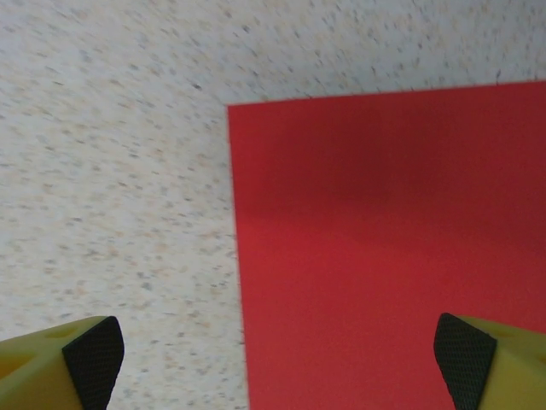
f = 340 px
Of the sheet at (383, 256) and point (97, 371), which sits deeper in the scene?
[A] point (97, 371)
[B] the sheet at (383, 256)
B

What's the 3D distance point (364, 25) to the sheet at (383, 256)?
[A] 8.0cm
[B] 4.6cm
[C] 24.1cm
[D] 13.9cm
D

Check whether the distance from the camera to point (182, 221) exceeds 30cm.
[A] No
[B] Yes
A

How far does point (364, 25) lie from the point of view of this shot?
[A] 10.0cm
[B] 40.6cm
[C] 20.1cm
C

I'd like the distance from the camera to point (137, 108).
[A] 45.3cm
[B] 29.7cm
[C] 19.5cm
C

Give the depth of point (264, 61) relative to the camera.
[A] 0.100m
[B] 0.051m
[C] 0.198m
C

